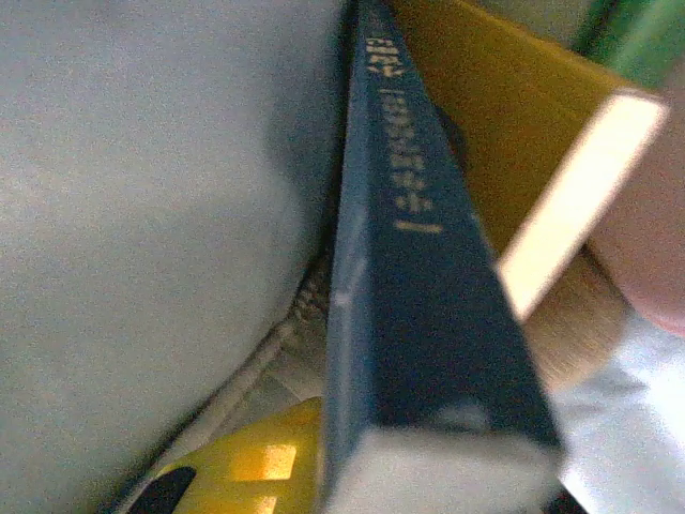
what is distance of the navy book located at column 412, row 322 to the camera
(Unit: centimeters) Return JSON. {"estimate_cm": 3.9}
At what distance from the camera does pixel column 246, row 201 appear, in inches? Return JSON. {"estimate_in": 5.4}
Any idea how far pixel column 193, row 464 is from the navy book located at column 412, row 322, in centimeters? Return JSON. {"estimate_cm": 4.6}
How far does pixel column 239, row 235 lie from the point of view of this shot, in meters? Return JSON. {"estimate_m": 0.141}
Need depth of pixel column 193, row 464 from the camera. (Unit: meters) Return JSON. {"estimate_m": 0.064}
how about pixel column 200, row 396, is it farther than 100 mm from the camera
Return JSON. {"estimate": true}
